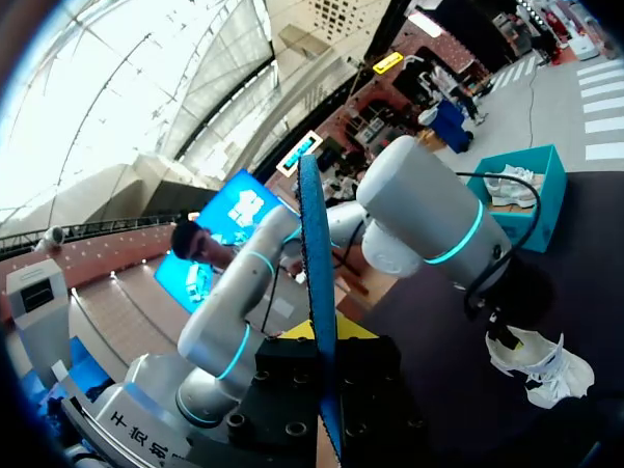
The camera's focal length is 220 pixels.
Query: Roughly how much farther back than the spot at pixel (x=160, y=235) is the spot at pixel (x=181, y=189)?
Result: 4.2 feet.
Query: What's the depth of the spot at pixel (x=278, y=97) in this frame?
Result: 17.8 feet.
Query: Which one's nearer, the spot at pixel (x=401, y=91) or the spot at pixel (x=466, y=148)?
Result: The spot at pixel (x=466, y=148).
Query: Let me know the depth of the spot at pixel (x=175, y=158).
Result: 15.6 feet.
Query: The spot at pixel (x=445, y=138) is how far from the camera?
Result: 9.3 feet.
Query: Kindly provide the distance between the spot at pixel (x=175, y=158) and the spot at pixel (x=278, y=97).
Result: 11.0 feet.
